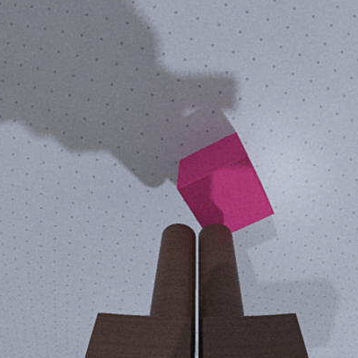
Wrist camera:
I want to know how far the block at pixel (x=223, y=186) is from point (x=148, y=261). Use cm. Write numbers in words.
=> seven centimetres
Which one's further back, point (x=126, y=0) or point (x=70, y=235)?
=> point (x=70, y=235)
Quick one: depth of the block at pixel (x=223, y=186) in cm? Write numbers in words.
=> eleven centimetres
